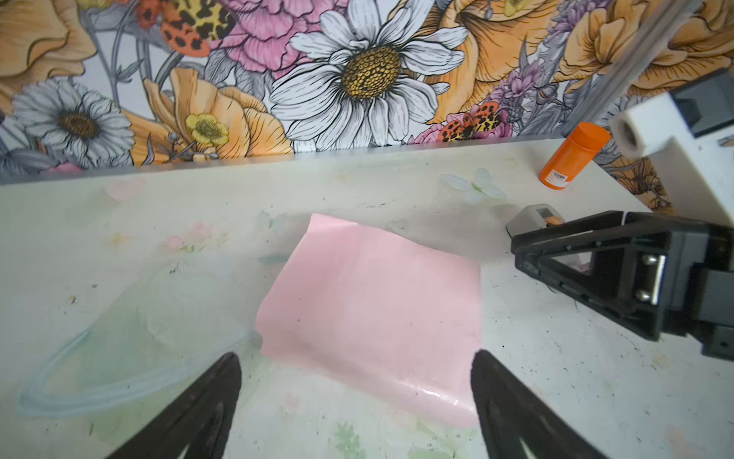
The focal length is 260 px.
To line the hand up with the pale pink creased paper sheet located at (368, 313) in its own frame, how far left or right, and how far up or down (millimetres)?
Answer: 12 millimetres right / 89 millimetres down
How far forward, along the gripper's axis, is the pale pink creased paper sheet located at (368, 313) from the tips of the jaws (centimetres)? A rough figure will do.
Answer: 12 centimetres
